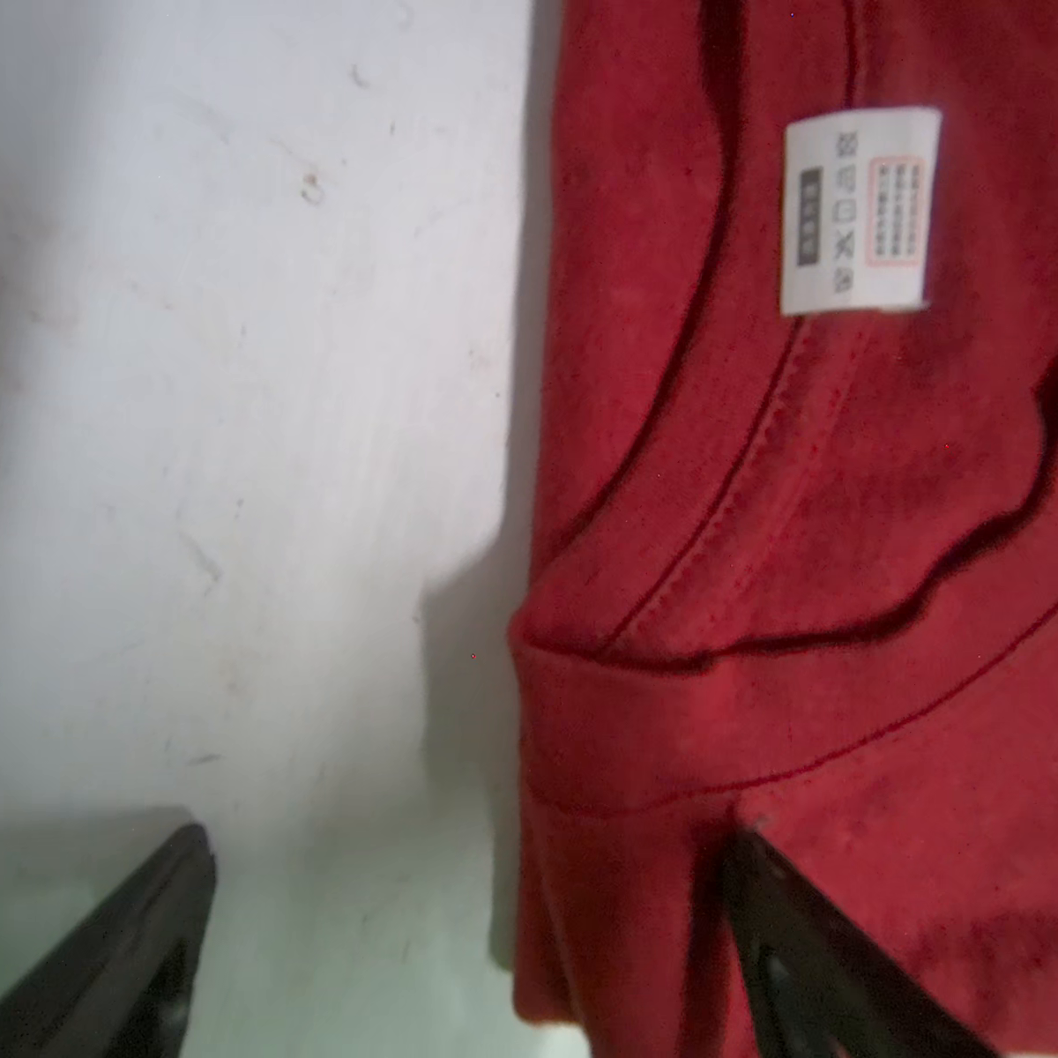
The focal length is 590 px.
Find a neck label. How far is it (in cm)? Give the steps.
Location: (855, 209)
Endpoints: (783, 210), (929, 213)
Apparent size = √((929 − 783)² + (213 − 210)²) = 146 px
Actual size ≈ 2.1 cm
Distance from the camera = focal length × actual size ÷ apparent size = 590 × 2.1 ÷ 146 = 8.5 cm
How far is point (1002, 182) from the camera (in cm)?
9.1
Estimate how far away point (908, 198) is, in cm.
8.5
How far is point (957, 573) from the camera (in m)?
0.089
